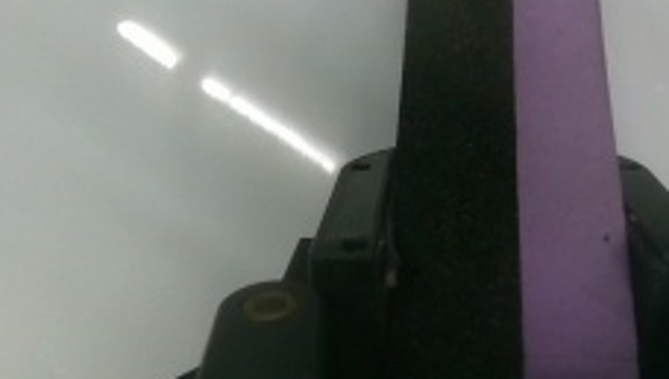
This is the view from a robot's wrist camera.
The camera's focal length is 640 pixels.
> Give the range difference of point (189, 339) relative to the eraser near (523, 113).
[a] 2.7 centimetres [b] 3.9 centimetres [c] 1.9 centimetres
[b] 3.9 centimetres
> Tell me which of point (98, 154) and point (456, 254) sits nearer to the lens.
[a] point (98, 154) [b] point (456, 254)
[b] point (456, 254)
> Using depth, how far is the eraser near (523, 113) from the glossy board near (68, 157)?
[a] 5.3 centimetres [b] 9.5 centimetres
[b] 9.5 centimetres
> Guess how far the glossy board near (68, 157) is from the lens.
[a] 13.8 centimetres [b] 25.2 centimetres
[a] 13.8 centimetres
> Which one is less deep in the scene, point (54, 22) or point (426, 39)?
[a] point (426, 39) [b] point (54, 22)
[a] point (426, 39)
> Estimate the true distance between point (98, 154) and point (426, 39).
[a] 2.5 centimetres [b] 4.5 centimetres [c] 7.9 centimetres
[c] 7.9 centimetres
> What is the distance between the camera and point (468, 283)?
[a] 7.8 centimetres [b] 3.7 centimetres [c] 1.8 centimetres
[a] 7.8 centimetres
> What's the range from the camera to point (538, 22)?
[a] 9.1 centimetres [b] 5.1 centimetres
[a] 9.1 centimetres
